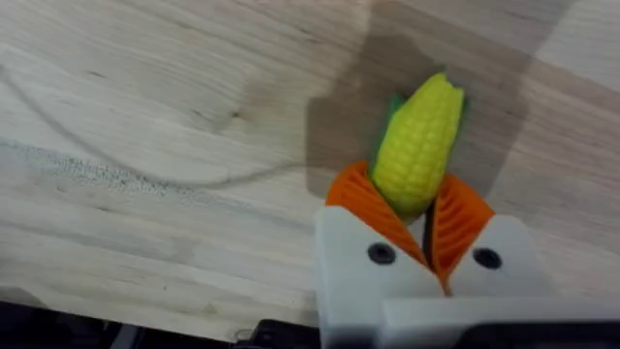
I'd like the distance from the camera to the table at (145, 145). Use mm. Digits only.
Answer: 200
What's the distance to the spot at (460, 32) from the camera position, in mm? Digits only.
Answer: 154
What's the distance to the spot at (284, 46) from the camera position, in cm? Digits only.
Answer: 16
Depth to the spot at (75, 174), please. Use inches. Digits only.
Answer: 8
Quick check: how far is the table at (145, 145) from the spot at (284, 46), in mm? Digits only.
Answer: 99
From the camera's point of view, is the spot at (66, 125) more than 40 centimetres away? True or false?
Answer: False.
